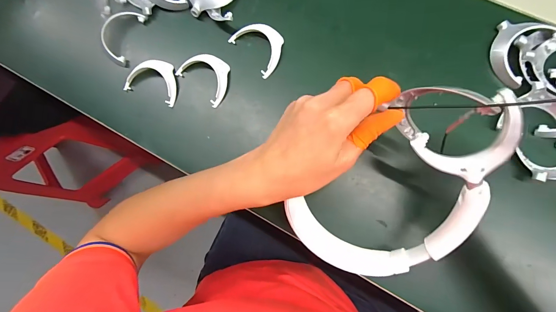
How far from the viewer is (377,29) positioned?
34.8cm

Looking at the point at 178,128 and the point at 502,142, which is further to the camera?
the point at 178,128

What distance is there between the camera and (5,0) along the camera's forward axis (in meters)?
0.43

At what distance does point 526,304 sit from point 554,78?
0.779ft

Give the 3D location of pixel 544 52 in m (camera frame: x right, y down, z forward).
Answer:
(0.291, -0.113, 0.313)

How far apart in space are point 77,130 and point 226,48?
673 millimetres

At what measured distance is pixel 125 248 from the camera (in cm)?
29.2

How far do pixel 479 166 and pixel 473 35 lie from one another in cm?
19.6

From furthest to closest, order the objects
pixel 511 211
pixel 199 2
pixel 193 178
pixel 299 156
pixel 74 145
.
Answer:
pixel 74 145
pixel 199 2
pixel 511 211
pixel 193 178
pixel 299 156

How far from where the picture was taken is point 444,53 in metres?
0.33

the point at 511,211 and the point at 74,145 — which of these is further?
the point at 74,145

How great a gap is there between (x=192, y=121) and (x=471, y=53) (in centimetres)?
33.3

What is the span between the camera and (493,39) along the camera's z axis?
0.32 metres

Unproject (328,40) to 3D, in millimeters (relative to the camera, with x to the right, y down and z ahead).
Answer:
(63, -143, 357)

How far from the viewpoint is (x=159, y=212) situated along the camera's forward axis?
0.918ft

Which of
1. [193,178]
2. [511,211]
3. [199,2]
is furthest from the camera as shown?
[199,2]

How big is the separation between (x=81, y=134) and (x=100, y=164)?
1.274 ft

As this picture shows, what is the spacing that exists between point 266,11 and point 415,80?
0.654 feet

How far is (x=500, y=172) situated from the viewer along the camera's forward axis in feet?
1.05

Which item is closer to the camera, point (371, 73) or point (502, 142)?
point (502, 142)

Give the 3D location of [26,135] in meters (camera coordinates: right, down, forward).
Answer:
(-0.594, -0.048, 0.678)

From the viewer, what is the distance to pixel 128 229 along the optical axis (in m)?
0.28

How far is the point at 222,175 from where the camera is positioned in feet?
0.81
